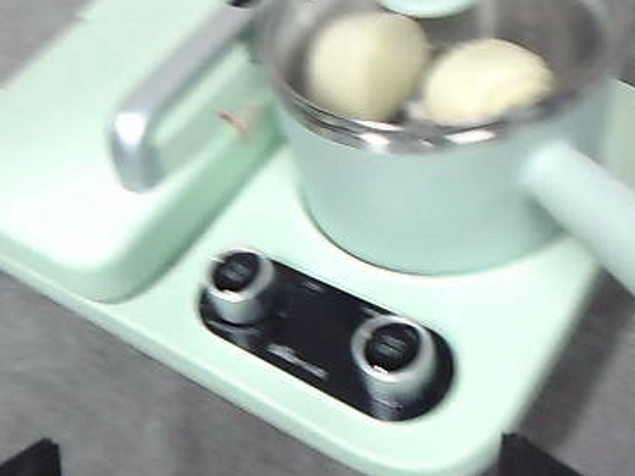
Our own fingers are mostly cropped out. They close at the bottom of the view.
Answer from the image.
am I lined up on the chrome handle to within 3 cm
No
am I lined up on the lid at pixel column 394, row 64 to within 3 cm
No
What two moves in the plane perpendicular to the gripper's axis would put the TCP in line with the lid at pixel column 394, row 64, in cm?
5.6 cm to the right and 2.8 cm up
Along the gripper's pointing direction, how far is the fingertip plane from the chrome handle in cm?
28.1 cm
